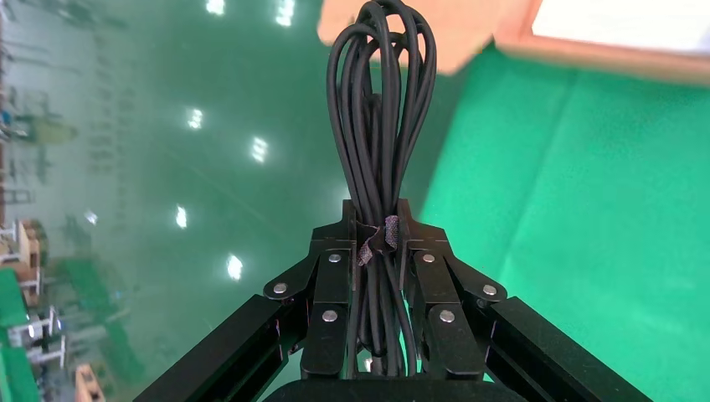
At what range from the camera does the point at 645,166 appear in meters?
0.316

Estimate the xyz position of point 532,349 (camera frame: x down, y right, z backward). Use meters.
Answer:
(0.035, 0.043, -0.089)

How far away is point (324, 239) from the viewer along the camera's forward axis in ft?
0.456

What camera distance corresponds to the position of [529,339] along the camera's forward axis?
89 mm

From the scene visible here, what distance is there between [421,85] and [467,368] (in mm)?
105

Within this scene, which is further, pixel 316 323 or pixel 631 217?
pixel 631 217

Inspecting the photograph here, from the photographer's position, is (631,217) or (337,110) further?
(631,217)

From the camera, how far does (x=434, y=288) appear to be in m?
0.106

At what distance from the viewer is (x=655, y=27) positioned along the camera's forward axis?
29.5 cm

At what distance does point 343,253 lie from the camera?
0.126 meters

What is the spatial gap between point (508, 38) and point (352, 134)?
273mm

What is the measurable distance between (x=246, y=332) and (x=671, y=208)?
1.215 feet

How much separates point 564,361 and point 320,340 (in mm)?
56

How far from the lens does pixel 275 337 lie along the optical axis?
10.0cm

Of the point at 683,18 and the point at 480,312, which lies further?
the point at 683,18

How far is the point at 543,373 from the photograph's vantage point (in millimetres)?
86

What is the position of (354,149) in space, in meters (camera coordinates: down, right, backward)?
(-0.023, -0.001, -0.148)
